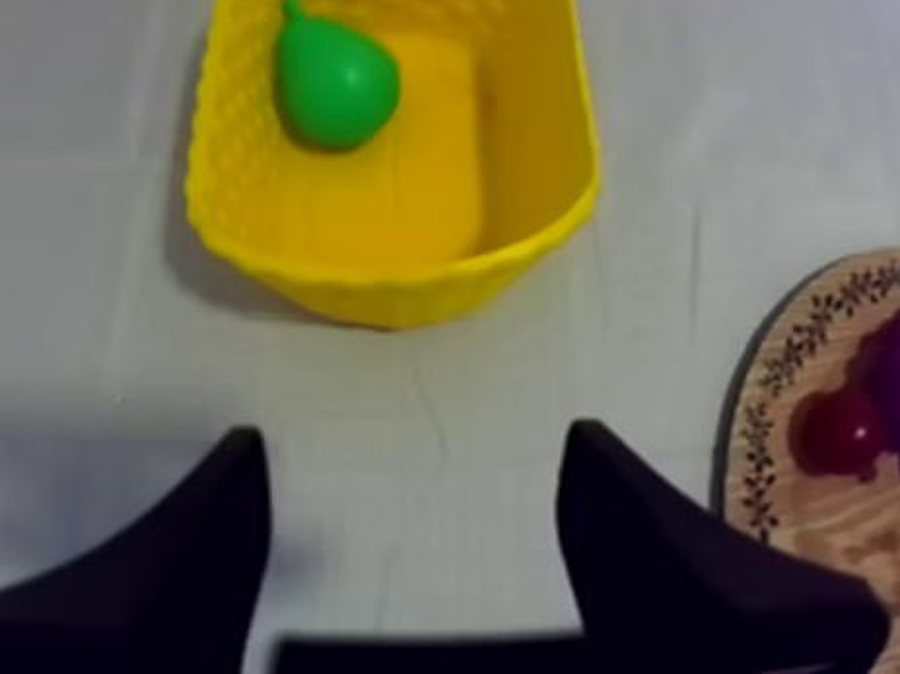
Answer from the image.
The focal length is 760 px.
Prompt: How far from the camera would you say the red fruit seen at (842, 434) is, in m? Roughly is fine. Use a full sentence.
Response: The camera sees the red fruit seen at (842, 434) at a depth of 0.37 m.

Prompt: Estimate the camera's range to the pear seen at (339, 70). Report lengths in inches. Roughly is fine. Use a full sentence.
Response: The pear seen at (339, 70) appears at a camera distance of 16 in.

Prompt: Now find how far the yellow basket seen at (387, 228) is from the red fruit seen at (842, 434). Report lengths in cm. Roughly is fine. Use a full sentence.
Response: The red fruit seen at (842, 434) and the yellow basket seen at (387, 228) sit about 29 cm from each other.

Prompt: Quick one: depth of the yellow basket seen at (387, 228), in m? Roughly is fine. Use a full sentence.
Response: Seen from the camera, the yellow basket seen at (387, 228) lies at a depth of 0.45 m.

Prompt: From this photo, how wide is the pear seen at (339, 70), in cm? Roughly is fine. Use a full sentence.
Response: The width across the pear seen at (339, 70) works out to 7 cm.

